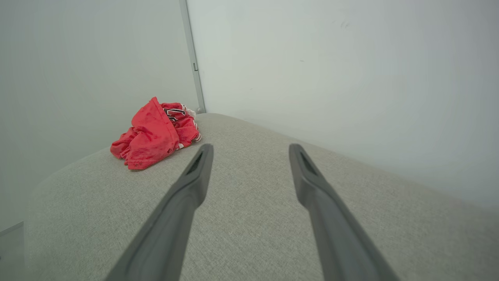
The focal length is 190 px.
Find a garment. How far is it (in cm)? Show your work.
Pixel: (163, 132)
Edges: (111, 152), (188, 112)
Span in pixels = √((188 − 111)² + (152 − 112)²) = 87 px
Actual span ≈ 19.7 cm
Depth = focal length × actual span / span in pixels = 190 × 19.7 / 87 = 43.0 cm
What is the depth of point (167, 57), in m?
0.806
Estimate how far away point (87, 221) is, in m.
0.279
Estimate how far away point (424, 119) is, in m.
0.404
